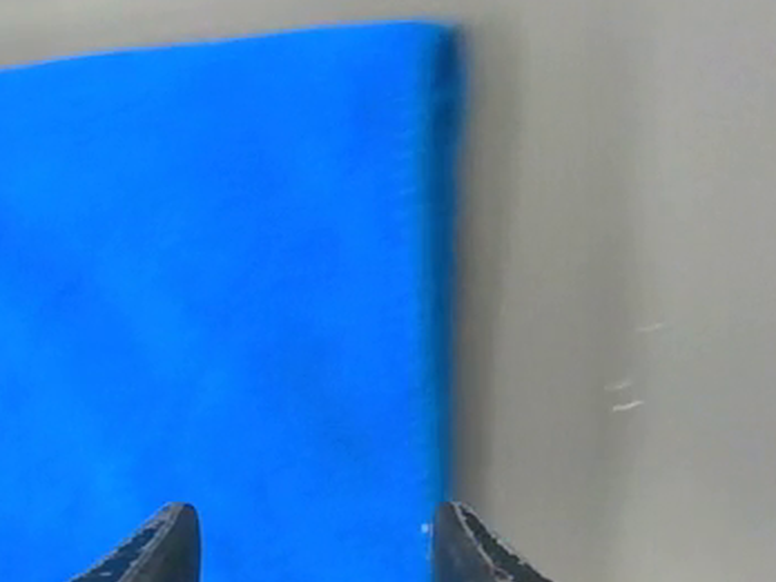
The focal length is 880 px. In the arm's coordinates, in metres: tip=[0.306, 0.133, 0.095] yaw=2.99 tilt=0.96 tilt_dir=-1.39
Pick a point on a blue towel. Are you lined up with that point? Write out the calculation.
Blue towel: at (7, 311)
Where the gripper would land if lowered straight down: (443, 488)
Gap right in the picture ≈ -0.136 m
Gap up in the picture ≈ 0.048 m
Picture right, in the arm's axes = (cos(yaw), sin(yaw)) = (cos(2.99), sin(2.99)) = (-0.989, 0.151)
Picture up, in the arm's axes = (-sin(yaw), cos(yaw)) = (-0.151, -0.989)
Move = gap right × picture right + gap up × picture up = -0.136 × (-0.989, 0.151) + 0.048 × (-0.151, -0.989) = (0.127, -0.068) m
New position = tip + move = (0.306, 0.133) + (0.127, -0.068) = (0.433, 0.065) m
Length of the move = √(0.127² + (-0.068)²) = 0.144 m
Lined up (within 0.02 m)? 0.144 ≥ 0.02, so no
